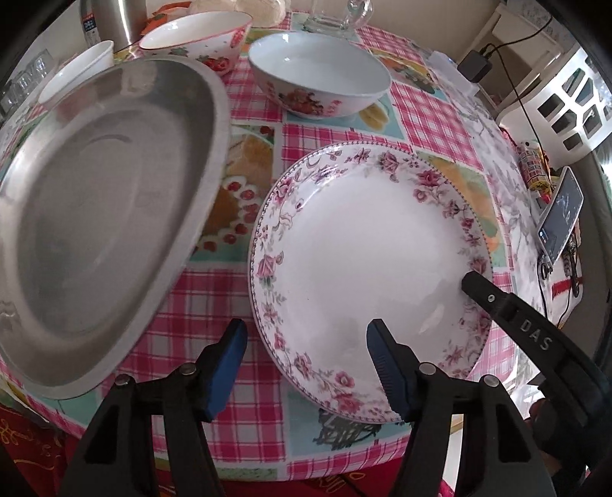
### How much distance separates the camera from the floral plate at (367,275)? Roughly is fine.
The floral plate at (367,275) sits about 0.15 m away.

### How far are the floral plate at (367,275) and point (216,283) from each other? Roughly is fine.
~0.09 m

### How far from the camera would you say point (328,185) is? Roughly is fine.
It's about 0.15 m away.

